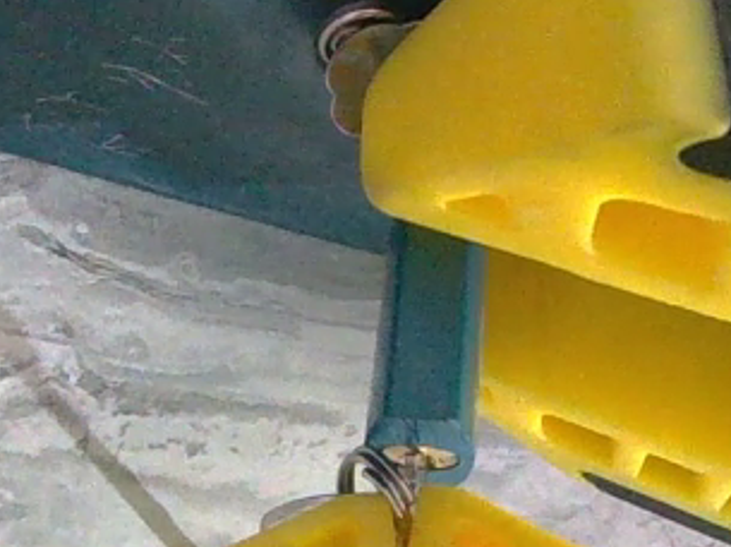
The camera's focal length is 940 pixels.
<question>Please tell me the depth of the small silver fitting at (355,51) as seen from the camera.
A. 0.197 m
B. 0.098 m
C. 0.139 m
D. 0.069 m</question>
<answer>B.</answer>
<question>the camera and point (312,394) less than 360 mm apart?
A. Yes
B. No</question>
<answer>A.</answer>
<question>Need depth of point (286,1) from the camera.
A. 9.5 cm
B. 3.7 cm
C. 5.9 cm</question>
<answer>A.</answer>
